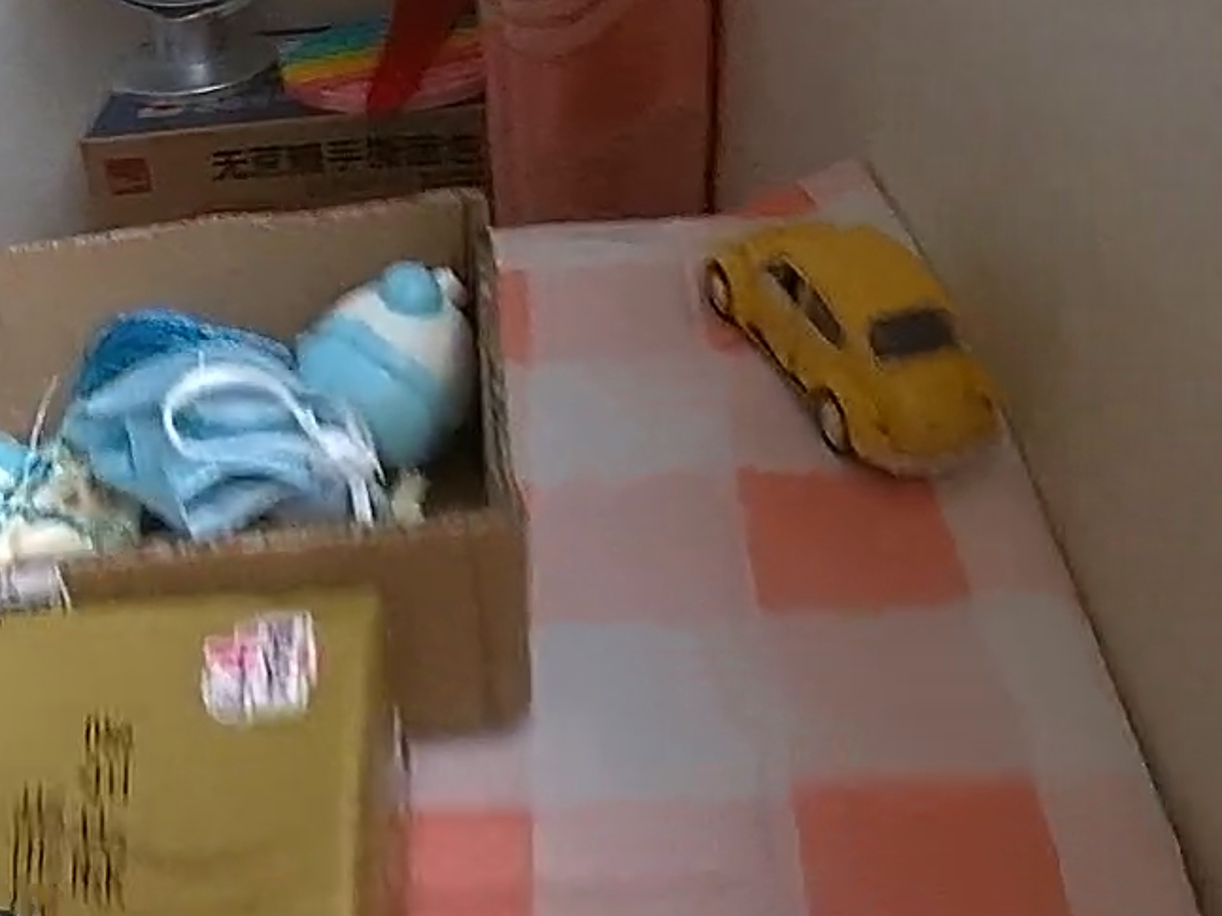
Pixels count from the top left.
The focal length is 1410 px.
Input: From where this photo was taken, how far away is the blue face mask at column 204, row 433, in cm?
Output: I'd say 27.2 cm.
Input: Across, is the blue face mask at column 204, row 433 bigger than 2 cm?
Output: yes
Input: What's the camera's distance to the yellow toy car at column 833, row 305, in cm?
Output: Approximately 37.5 cm.
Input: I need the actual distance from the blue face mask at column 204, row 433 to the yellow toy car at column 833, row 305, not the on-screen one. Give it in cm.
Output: roughly 18.8 cm
